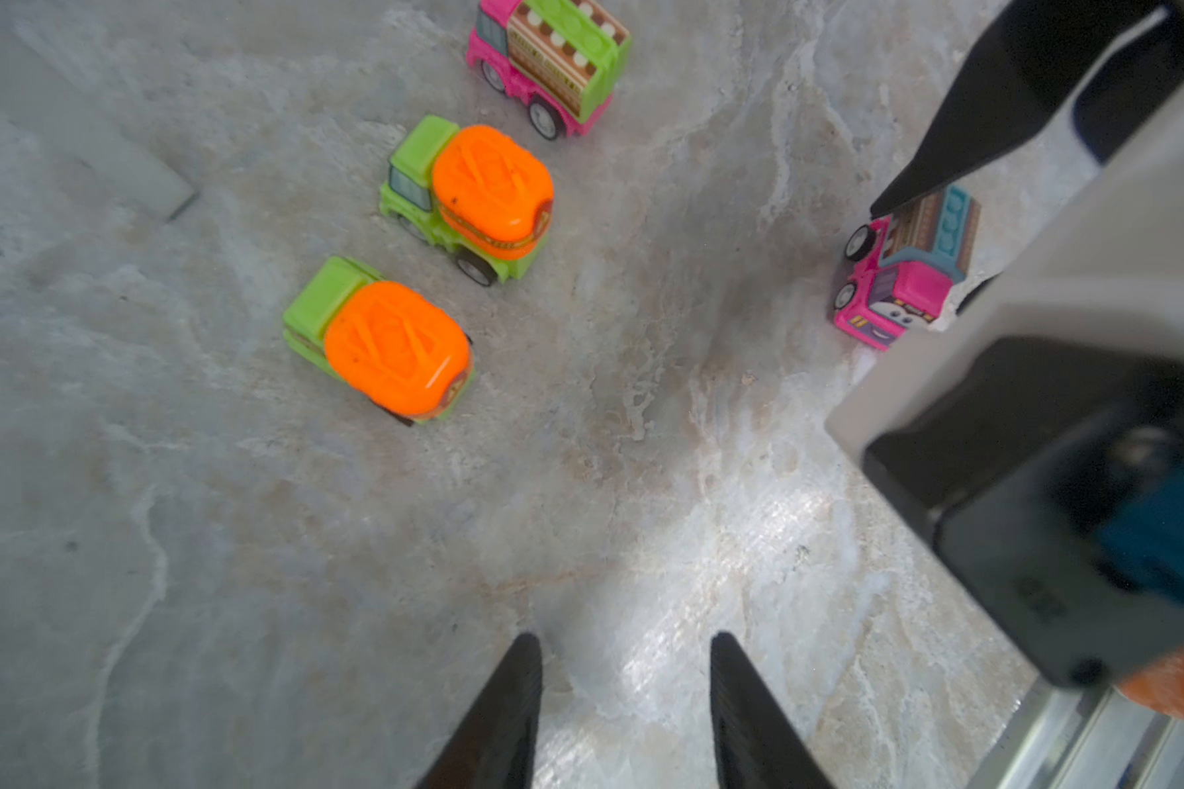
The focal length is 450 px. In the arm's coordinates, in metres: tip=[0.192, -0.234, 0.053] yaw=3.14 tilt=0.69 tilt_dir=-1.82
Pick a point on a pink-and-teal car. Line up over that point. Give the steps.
Pink-and-teal car: at (907, 255)
Where the gripper would land: (591, 607)
Error right in the picture ≈ 0.104 m
Error up in the picture ≈ 0.105 m
Picture right, in the arm's axes = (cos(yaw), sin(yaw)) = (cos(3.14), sin(3.14)) = (-1.000, 0.002)
Picture up, in the arm's axes = (-sin(yaw), cos(yaw)) = (-0.002, -1.000)
Move = error right × picture right + error up × picture up = 0.104 × (-1.000, 0.002) + 0.105 × (-0.002, -1.000) = (-0.104, -0.105) m
Target = tip + move = (0.192, -0.234) + (-0.104, -0.105) = (0.088, -0.339) m
Distance to move = √((-0.104)² + (-0.105)²) = 0.148 m
Already lined up (within 0.02 m)? 0.148 ≥ 0.02, so no
